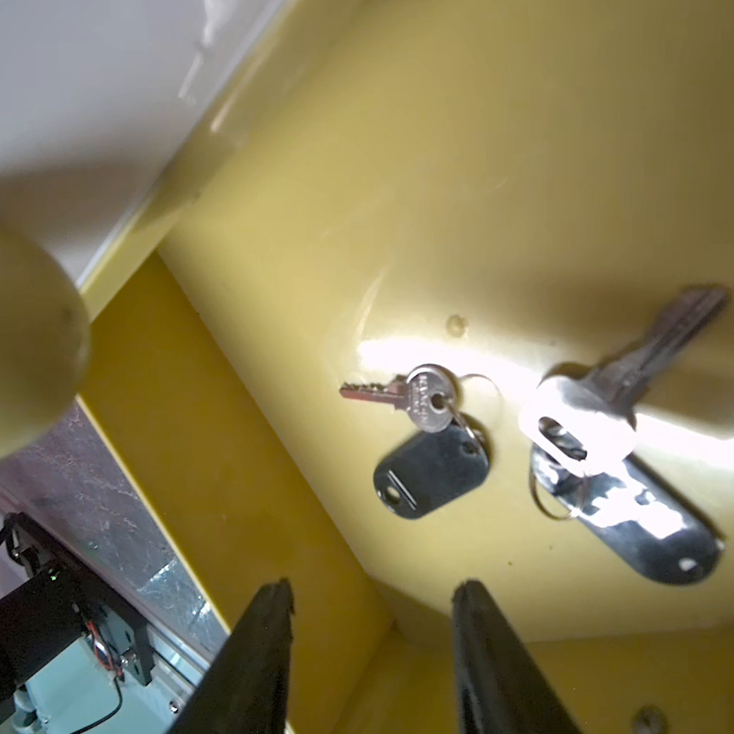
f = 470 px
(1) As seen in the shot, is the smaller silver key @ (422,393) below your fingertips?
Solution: no
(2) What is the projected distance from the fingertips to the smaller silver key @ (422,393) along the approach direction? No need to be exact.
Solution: ~6 centimetres
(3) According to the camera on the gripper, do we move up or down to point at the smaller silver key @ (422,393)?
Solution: up
